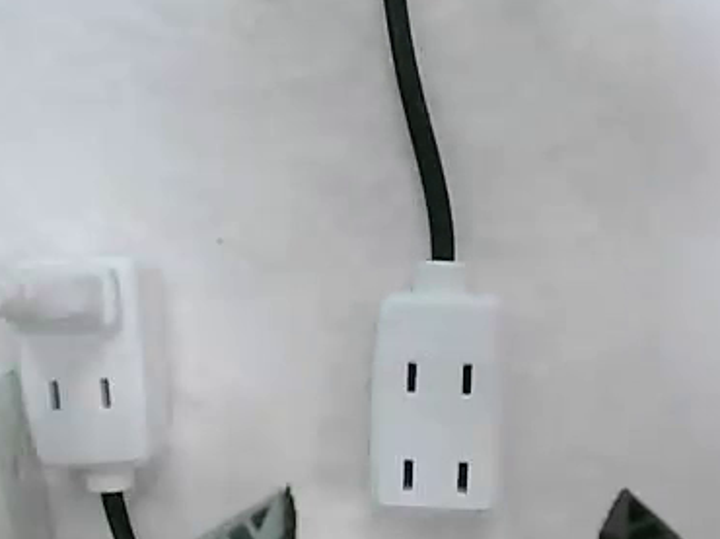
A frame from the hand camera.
(1) To grasp the white plug at [436, 351], what opening width is needed?
1. 1.3cm
2. 2.7cm
Solution: 2. 2.7cm
(2) The white plug at [436, 351]: how long?
1. 24.3cm
2. 11.5cm
3. 5.4cm
4. 2.6cm
Solution: 3. 5.4cm
